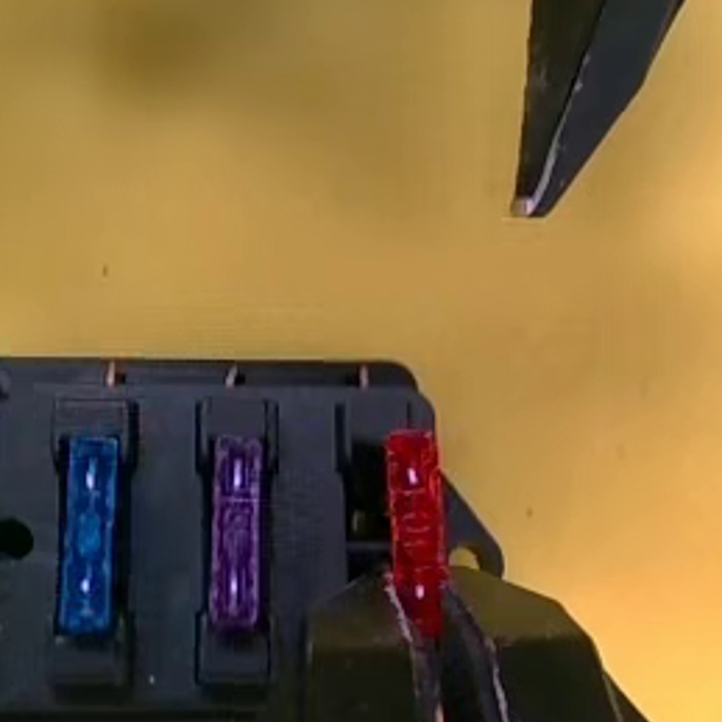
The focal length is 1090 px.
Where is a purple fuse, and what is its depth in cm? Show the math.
Pixel: (232, 603)
Endpoints: (234, 631), (238, 439)
Size in pixels = √((238 - 234)² + (631 - 439)²) = 192 px
True size ≈ 2.1 cm
Depth = focal length · true size / size in pixels = 1090 · 2.1 / 192 = 11.9 cm
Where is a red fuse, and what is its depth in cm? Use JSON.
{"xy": [413, 458], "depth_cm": 11.0}
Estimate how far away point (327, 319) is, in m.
0.152
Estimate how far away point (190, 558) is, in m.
0.119
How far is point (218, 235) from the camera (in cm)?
15.2
